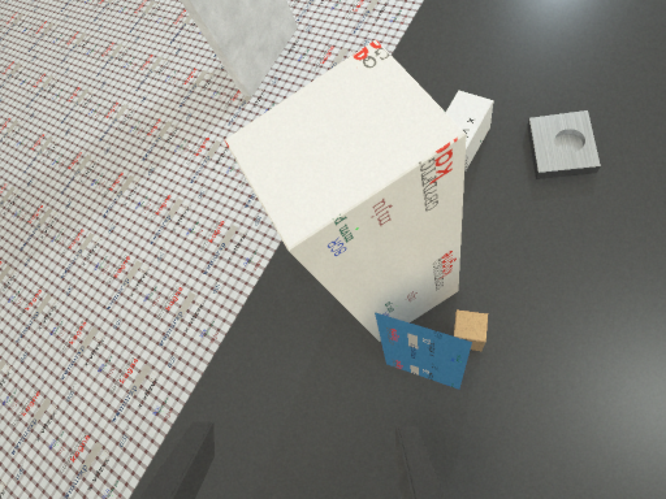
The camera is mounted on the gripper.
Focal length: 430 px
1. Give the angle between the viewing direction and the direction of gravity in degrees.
25°
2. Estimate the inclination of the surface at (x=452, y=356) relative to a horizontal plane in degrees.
78°
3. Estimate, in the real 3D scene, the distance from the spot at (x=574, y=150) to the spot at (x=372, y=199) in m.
0.323 m
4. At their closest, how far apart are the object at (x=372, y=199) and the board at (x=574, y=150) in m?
0.124 m
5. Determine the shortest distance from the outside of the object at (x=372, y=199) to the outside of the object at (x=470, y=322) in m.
0.022 m
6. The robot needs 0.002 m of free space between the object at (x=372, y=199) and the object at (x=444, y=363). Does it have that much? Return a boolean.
True
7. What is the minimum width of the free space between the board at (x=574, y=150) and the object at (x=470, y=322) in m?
0.153 m
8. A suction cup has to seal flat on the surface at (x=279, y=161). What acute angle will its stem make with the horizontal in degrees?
90°
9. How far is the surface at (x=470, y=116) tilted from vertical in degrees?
90°
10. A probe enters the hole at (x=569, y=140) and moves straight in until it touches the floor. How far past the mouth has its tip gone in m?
0.007 m
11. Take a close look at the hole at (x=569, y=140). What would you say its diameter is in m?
0.026 m
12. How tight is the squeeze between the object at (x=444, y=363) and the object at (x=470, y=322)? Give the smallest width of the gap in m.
0.009 m
